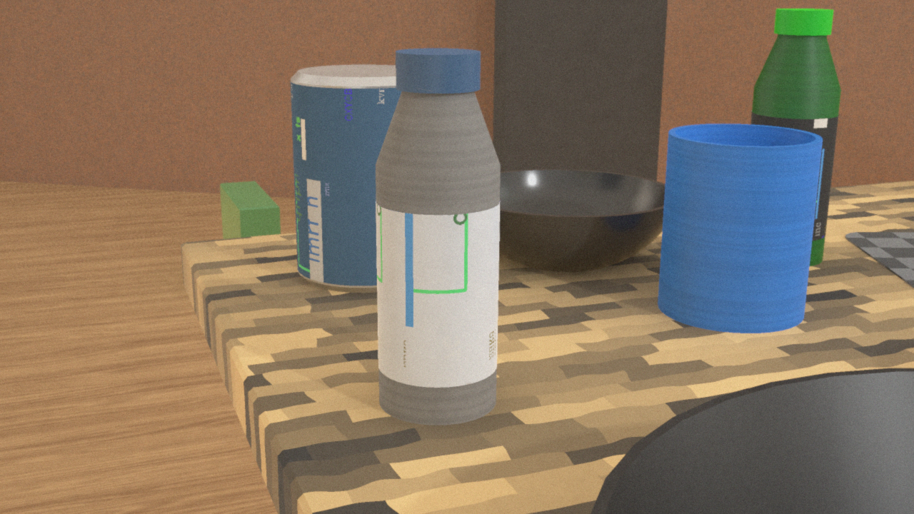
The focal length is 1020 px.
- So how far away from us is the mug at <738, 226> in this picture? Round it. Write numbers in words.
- Forty-six centimetres.
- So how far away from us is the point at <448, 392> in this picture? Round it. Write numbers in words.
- Thirty-seven centimetres.
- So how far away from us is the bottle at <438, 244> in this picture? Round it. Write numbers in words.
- Thirty-six centimetres.
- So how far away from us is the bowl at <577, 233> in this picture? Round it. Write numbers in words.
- Fifty-two centimetres.
